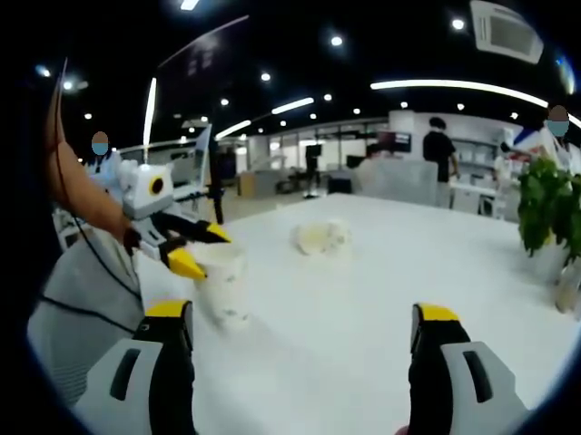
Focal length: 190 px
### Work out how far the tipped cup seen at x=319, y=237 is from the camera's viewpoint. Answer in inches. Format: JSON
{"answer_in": 17.8}

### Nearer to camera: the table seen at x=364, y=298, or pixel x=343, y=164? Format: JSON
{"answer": "table seen at x=364, y=298"}

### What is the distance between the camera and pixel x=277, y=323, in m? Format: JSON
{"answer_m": 0.251}

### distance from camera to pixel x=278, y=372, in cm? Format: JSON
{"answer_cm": 16.8}

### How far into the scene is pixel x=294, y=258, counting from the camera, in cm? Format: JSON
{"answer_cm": 44.7}

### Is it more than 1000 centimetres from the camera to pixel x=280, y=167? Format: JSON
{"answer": false}

